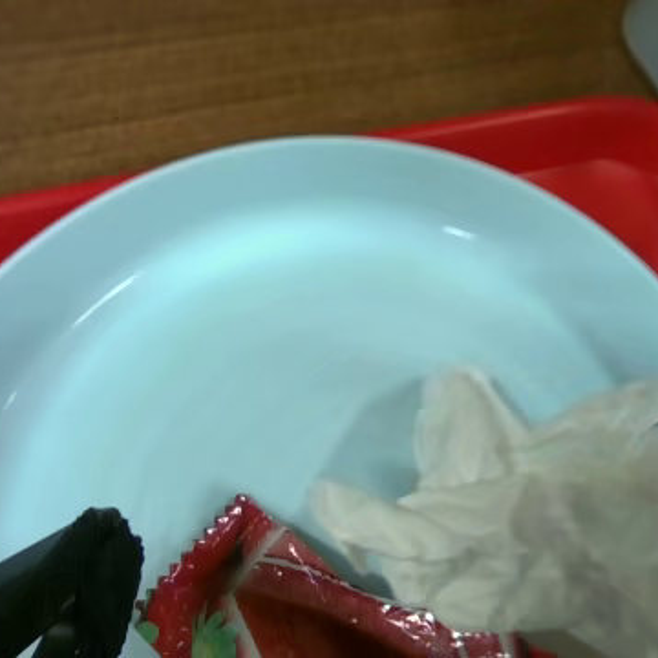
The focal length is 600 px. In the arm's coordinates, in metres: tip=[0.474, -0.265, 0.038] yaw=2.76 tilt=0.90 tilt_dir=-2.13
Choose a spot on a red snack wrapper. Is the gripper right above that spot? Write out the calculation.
Red snack wrapper: at (251, 600)
Spot straight below the gripper: (383, 549)
Error right in the picture ≈ -0.023 m
Error up in the picture ≈ -0.009 m
Picture right, in the arm's axes = (cos(yaw), sin(yaw)) = (cos(2.76), sin(2.76)) = (-0.928, 0.372)
Picture up, in the arm's axes = (-sin(yaw), cos(yaw)) = (-0.372, -0.928)
Move = error right × picture right + error up × picture up = -0.023 × (-0.928, 0.372) + (-0.009) × (-0.372, -0.928) = (0.025, 0.000) m
Target = tip + move = (0.474, -0.265) + (0.025, 0.000) = (0.499, -0.265) m
Distance to move = √(0.025² + 0.000²) = 0.025 m
Lined up (within 0.02 m)? 0.025 ≥ 0.02, so no
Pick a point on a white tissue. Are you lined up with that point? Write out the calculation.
White tissue: at (523, 545)
Spot straight below the gripper: (383, 549)
Error right in the picture ≈ 0.027 m
Error up in the picture ≈ 0.001 m
Picture right, in the arm's axes = (cos(yaw), sin(yaw)) = (cos(2.76), sin(2.76)) = (-0.928, 0.372)
Picture up, in the arm's axes = (-sin(yaw), cos(yaw)) = (-0.372, -0.928)
Move = error right × picture right + error up × picture up = 0.027 × (-0.928, 0.372) + 0.001 × (-0.372, -0.928) = (-0.025, 0.009) m
Target = tip + move = (0.474, -0.265) + (-0.025, 0.009) = (0.449, -0.256) m
Distance to move = √((-0.025)² + 0.009²) = 0.027 m
Lined up (within 0.02 m)? 0.027 ≥ 0.02, so no
